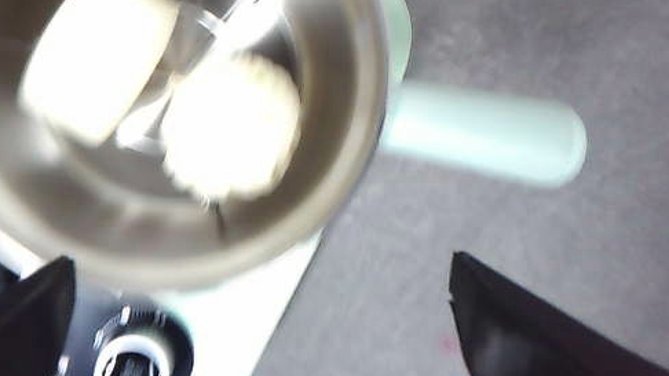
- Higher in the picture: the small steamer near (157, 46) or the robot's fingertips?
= the small steamer near (157, 46)
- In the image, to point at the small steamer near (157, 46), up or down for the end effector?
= up
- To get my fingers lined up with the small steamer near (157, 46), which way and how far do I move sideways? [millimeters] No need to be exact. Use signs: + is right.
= -38
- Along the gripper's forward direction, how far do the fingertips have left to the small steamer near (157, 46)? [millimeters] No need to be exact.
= 113
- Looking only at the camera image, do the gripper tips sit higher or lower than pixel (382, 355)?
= higher
